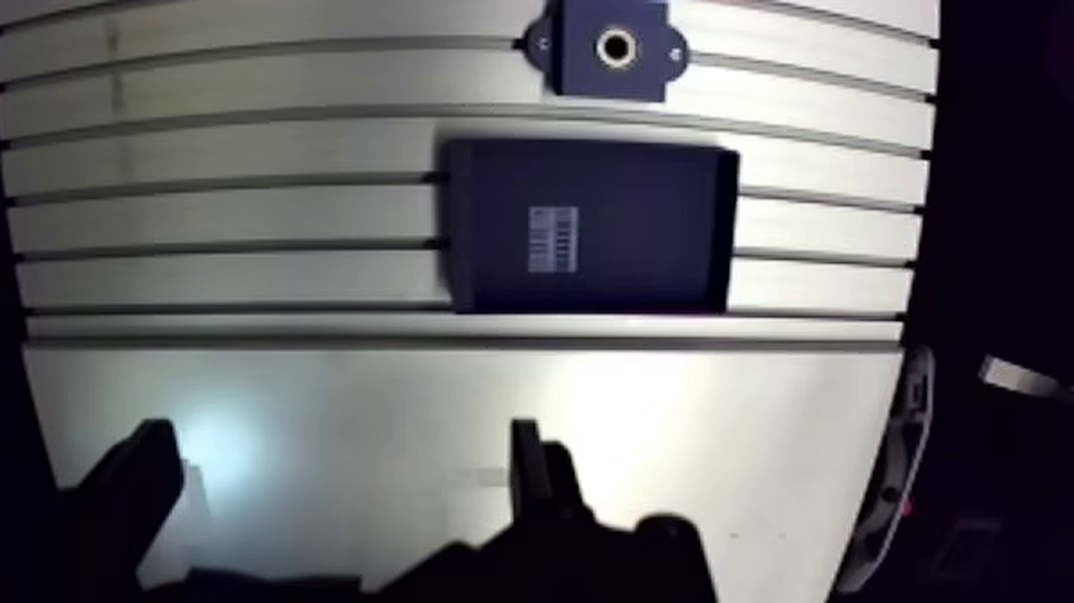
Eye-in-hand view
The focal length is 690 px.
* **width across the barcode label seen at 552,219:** 36 mm
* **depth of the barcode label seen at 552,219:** 497 mm
